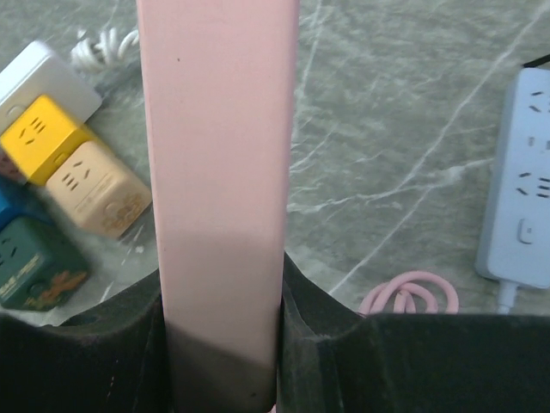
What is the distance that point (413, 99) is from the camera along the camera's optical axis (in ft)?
1.138

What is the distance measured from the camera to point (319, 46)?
368 millimetres

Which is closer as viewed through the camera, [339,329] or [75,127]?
[339,329]

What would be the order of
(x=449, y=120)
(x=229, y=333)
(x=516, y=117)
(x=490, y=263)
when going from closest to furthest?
(x=229, y=333)
(x=490, y=263)
(x=516, y=117)
(x=449, y=120)

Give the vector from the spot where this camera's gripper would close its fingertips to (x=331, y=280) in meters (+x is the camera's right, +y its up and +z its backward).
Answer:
(0.063, -0.043, -0.166)

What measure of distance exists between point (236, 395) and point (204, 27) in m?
0.087

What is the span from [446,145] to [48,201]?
1.237ft

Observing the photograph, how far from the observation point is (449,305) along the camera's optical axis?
301mm

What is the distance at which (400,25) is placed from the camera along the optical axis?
0.366m

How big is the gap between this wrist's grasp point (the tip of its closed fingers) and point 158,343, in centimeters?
6.5

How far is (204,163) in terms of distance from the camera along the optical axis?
74mm

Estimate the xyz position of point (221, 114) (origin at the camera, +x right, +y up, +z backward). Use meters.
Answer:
(-0.010, 0.018, -0.071)

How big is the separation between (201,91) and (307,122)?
0.290 m

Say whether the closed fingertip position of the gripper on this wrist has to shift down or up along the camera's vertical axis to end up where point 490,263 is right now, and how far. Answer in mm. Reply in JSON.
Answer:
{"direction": "down", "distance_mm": 24}

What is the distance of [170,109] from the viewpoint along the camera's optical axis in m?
0.069

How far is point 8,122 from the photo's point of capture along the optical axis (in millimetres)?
304

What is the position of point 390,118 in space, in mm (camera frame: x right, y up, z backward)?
(103, 80, -344)

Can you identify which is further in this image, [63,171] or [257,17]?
[63,171]

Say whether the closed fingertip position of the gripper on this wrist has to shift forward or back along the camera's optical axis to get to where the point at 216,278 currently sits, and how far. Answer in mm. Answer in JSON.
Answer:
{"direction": "back", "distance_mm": 65}

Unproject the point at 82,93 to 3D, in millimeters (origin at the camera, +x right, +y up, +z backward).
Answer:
(-186, 109, -343)

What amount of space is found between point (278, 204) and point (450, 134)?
1.001 feet

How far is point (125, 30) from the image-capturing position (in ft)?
1.295

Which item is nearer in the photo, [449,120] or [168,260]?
[168,260]

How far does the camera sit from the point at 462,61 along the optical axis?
1.153ft

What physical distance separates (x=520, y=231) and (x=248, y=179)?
28.1 centimetres

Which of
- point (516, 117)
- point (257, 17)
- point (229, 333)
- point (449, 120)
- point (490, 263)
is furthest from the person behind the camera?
point (449, 120)
